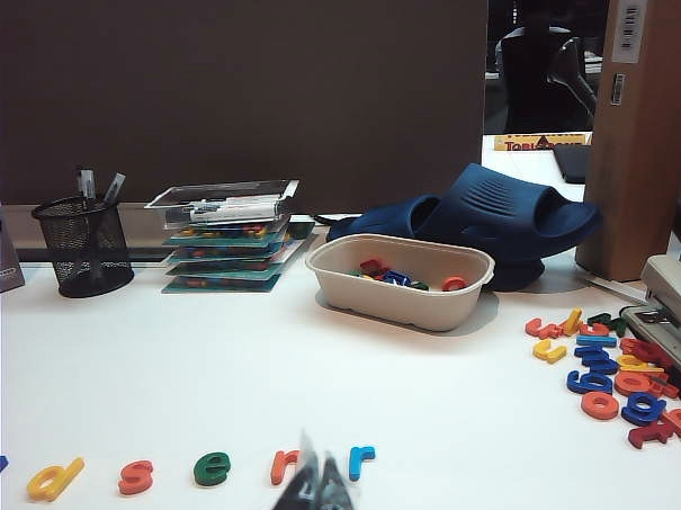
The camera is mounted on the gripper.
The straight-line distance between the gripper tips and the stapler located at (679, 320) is forty-one centimetres.
